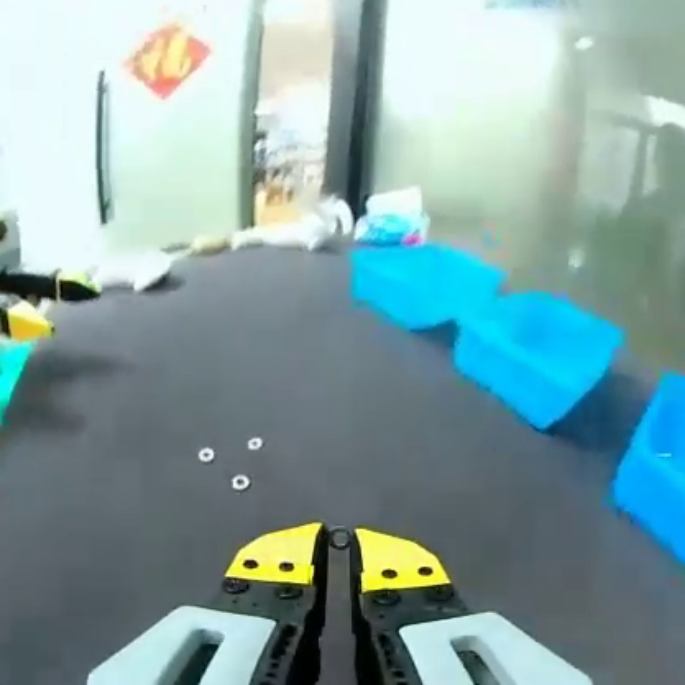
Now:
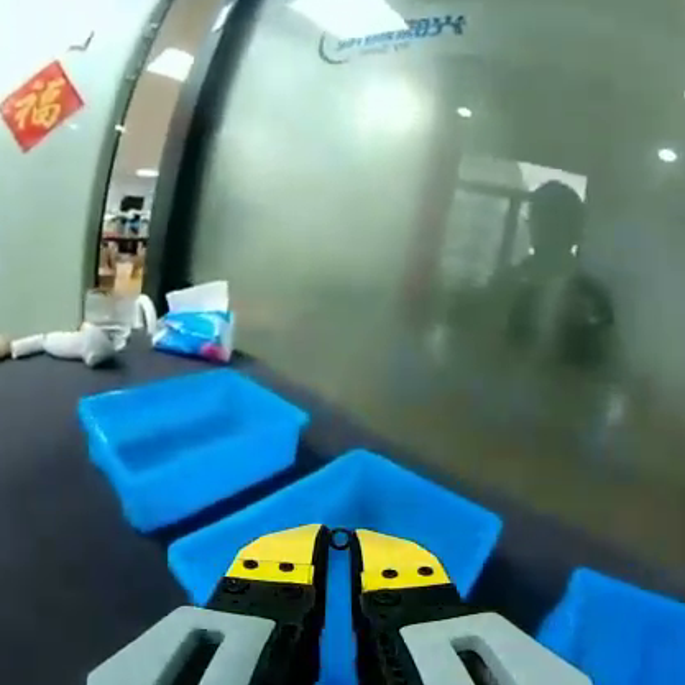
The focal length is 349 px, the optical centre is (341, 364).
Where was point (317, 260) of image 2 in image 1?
[492, 176]
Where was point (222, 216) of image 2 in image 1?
[401, 140]
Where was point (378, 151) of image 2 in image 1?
[531, 100]
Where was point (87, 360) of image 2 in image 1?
[310, 245]
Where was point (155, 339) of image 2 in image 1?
[357, 235]
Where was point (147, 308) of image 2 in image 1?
[341, 211]
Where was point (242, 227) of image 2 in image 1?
[422, 150]
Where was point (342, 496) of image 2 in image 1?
[531, 317]
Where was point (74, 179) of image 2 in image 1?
[221, 117]
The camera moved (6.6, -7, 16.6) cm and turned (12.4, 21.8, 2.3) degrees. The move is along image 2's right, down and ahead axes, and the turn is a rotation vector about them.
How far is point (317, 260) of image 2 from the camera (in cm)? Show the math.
In image 1: (492, 176)
Lens distortion: too large to triangulate
Depth by eye ≈ 45.0 cm
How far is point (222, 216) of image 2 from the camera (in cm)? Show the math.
In image 1: (401, 140)
Lens distortion: too large to triangulate
Depth by eye ≈ 57.6 cm
